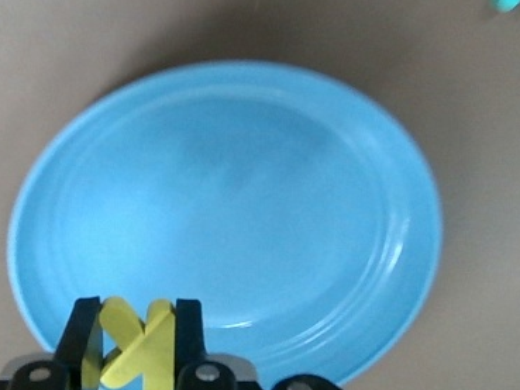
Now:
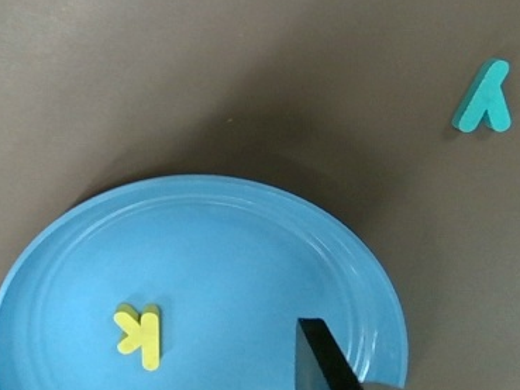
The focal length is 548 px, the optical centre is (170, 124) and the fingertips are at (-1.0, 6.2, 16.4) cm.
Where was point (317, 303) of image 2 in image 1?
[347, 193]
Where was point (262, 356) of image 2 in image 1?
[289, 250]
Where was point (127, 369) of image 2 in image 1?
[148, 268]
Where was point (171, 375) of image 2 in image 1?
[195, 274]
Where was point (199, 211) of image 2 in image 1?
[216, 106]
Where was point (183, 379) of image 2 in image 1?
[208, 279]
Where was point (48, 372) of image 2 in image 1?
[69, 280]
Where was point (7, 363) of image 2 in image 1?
[31, 274]
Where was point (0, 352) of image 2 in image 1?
[23, 264]
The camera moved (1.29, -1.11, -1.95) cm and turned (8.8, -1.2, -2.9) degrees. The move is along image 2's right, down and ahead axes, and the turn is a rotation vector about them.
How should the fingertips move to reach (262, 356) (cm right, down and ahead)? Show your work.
Match in image 1: (289, 250)
Lens distortion: small
Corrected for the turn = (289, 250) rotated by (-8.8, 1.2, 2.9) degrees = (298, 350)
Disparity in x = 298 - 262 = 36 px
Pixels from centre = 298 - 170 = 128 px
Depth = (focal length · move right - pixels from centre · move ahead) / disparity = (548 · 1.29 - 128 · (-1.95)) / 36 = (706.92 - (-249.6)) / 36 = 956.52 / 36 = 26.6 cm
Right of the camera = (x - centre x) · depth / focal length = (262 - 170) · 26.6 / 548 = 4.5 cm
Down from the camera = (y - centre y) · depth / focal length = (356 - 124) · 26.6 / 548 = 11.3 cm
Offset = (right, down, depth) - fingertips = (4.5, 11.3, 26.6) - (-1.0, 6.2, 16.4) = (5.5, 5.1, 10.2) cm
Would closing now pinch that exact spot? no
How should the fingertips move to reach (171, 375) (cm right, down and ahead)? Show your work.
Match in image 1: (195, 274)
Lens distortion: small
Corrected for the turn = (195, 274) rotated by (-8.8, 1.2, 2.9) degrees = (198, 371)
Disparity in x = 198 - 171 = 27 px
Pixels from centre = 198 - 170 = 28 px
Depth = (focal length · move right - pixels from centre · move ahead) / disparity = (548 · 1.29 - 28 · (-1.95)) / 27 = (706.92 - (-54.6)) / 27 = 761.52 / 27 = 28.2 cm
Right of the camera = (x - centre x) · depth / focal length = (171 - 170) · 28.2 / 548 = 0.1 cm
Down from the camera = (y - centre y) · depth / focal length = (375 - 124) · 28.2 / 548 = 12.9 cm
Offset = (right, down, depth) - fingertips = (0.1, 12.9, 28.2) - (-1.0, 6.2, 16.4) = (1.1, 6.7, 11.8) cm
Would closing now pinch that exact spot? no
